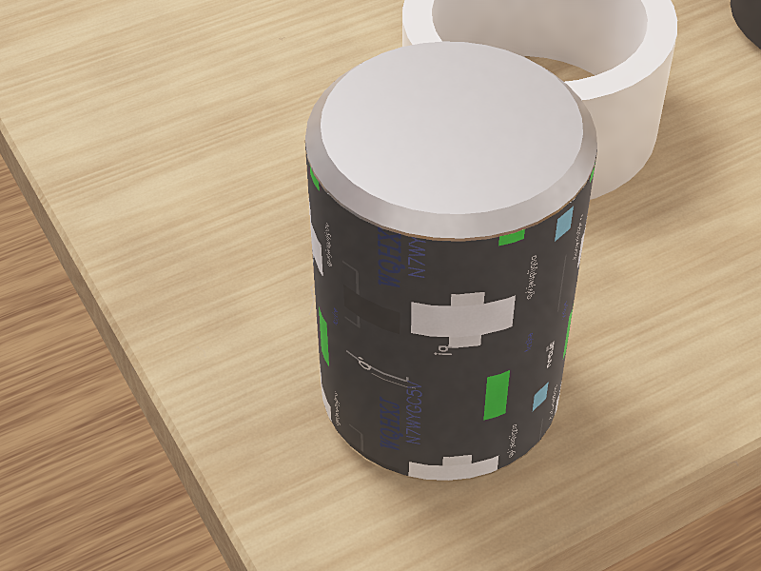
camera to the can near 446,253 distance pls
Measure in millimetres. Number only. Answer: 312
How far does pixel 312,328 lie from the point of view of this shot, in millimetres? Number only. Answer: 428
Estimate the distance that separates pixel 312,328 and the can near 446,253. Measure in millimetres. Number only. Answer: 125
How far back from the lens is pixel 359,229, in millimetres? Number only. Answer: 317
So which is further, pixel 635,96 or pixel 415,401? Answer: pixel 635,96
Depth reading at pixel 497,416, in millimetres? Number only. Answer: 364
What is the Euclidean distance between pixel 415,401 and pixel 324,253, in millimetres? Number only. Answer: 49
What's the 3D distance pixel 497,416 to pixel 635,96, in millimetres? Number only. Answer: 138
